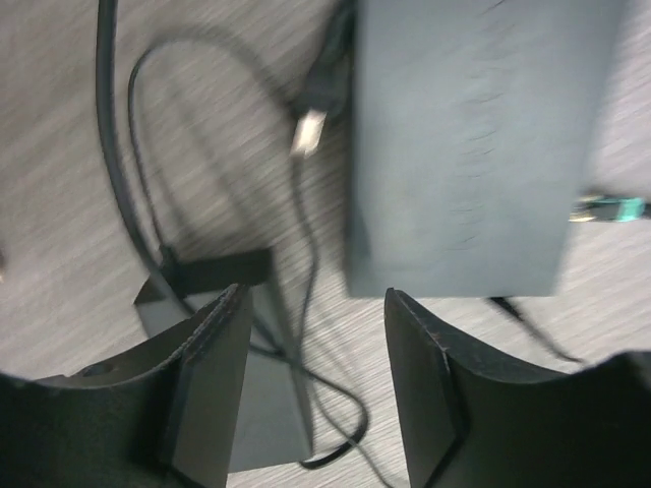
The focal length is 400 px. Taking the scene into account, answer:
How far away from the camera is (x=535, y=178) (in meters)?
0.163

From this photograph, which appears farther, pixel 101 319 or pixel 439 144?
pixel 101 319

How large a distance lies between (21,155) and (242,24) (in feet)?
0.363

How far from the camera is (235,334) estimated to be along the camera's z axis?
0.402 feet

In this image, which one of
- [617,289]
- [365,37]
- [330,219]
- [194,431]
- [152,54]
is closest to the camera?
[194,431]

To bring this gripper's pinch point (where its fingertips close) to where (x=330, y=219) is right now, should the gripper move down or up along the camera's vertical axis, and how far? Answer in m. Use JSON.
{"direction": "up", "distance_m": 0.031}

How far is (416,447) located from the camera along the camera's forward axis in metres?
0.103

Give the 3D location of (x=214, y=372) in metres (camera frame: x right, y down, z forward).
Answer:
(-0.028, 0.031, 0.099)

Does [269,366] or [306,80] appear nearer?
[306,80]

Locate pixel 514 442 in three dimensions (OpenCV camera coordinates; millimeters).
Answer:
(27, 28, 57)

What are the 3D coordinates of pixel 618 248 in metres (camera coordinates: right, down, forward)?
(0.154, 0.001, 0.208)

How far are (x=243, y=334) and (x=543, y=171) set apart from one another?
0.441ft

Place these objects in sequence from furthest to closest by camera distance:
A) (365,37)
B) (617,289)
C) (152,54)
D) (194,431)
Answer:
(617,289), (152,54), (365,37), (194,431)

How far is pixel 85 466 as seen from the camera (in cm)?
5.1

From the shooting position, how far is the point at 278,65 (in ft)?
0.539

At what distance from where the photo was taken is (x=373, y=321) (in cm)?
21.6

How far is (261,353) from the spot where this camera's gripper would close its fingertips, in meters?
0.046

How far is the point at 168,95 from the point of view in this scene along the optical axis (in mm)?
166

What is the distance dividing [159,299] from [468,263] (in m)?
0.133

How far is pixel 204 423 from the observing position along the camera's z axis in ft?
0.300

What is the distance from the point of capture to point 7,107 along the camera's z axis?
16.3 cm

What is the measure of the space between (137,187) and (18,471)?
157 mm

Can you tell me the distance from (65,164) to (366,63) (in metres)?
0.136

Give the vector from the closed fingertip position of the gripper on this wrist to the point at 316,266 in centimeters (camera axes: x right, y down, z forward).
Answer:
(-0.1, -0.8, 5.1)

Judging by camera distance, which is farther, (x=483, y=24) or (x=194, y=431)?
(x=483, y=24)

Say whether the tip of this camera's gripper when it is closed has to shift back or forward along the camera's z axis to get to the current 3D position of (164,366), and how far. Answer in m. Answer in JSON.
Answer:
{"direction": "back", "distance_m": 0.074}

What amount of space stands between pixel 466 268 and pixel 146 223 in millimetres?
148
